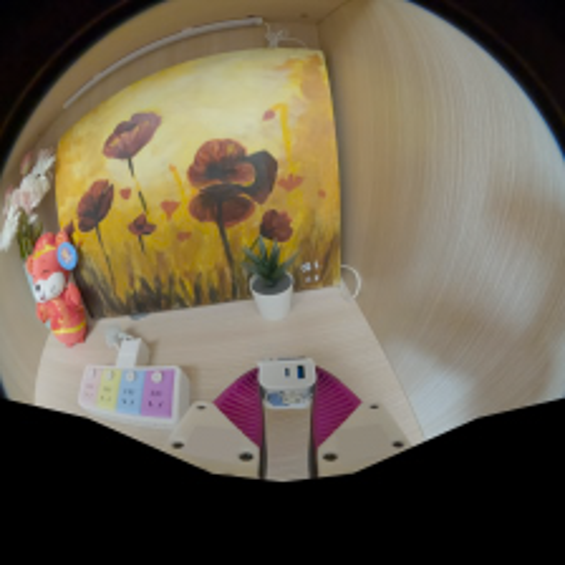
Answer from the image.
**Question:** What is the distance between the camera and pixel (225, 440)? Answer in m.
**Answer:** 0.072

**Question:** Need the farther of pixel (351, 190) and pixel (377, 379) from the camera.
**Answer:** pixel (351, 190)

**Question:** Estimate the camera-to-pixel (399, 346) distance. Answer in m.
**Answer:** 0.221

